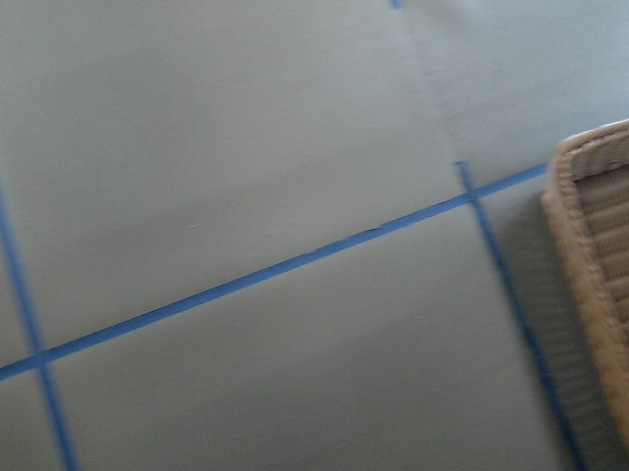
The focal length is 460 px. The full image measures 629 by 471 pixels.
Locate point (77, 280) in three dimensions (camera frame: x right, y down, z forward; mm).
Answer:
(-192, 34, 369)

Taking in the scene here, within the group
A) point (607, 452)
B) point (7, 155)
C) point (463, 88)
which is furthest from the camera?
point (463, 88)

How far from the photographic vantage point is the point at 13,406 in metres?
0.344

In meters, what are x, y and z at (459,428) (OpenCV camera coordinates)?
(0.126, 0.166, 0.399)

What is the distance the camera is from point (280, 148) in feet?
1.390

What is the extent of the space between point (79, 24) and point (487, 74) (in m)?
0.402

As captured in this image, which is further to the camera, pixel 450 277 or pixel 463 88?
pixel 463 88

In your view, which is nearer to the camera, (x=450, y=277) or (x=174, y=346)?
(x=174, y=346)

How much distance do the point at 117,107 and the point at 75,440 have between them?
274mm

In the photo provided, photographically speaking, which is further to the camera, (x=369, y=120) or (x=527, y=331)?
(x=369, y=120)

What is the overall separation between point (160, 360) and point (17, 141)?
21.7cm

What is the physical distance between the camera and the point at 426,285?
1.379 ft

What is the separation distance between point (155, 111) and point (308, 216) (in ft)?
0.538

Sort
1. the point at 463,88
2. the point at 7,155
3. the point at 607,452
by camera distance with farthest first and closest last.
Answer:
the point at 463,88 > the point at 607,452 > the point at 7,155

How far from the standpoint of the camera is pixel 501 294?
42.9 cm

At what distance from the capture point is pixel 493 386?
41.3 cm

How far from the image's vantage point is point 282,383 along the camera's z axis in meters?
0.389

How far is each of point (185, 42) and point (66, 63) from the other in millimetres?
104

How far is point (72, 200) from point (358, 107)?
0.889 feet

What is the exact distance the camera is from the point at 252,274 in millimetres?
398

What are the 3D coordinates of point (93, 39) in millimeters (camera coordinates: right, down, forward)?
(-196, -177, 405)

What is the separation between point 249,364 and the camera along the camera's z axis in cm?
38.6

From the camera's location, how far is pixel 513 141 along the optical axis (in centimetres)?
47.8
